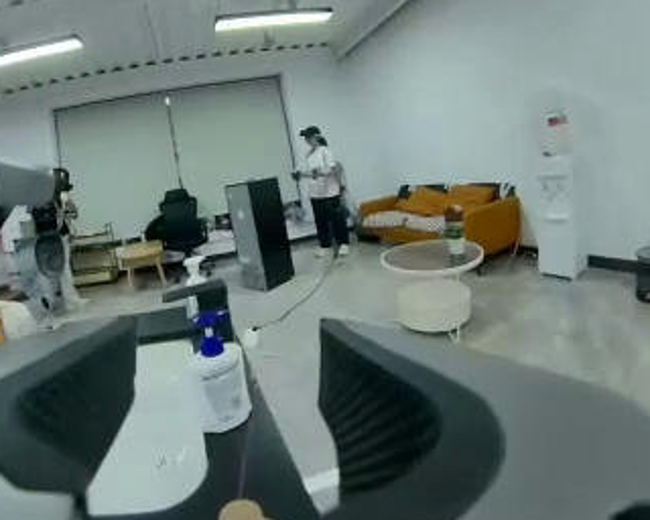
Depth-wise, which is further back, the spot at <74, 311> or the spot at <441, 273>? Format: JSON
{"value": "spot at <74, 311>"}
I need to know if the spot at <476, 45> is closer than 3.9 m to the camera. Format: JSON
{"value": true}
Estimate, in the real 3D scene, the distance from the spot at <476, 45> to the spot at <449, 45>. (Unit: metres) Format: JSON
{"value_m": 0.35}
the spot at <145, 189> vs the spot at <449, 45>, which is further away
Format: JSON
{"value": "spot at <145, 189>"}
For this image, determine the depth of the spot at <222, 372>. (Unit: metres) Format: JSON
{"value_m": 0.39}
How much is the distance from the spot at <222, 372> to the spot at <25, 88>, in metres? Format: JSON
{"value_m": 5.18}
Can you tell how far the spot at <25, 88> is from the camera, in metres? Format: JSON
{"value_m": 2.49}
